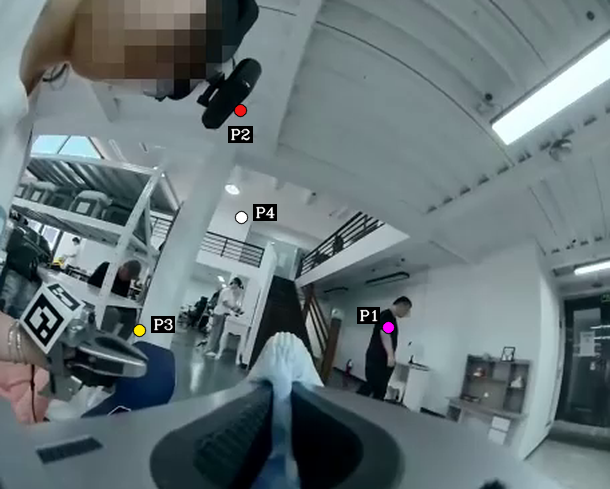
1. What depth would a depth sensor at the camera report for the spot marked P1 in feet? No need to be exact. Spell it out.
eight feet
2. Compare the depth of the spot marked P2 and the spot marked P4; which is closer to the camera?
the spot marked P2
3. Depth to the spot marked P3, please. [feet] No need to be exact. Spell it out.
four feet
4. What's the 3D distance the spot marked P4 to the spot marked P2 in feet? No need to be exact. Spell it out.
twenty-one feet
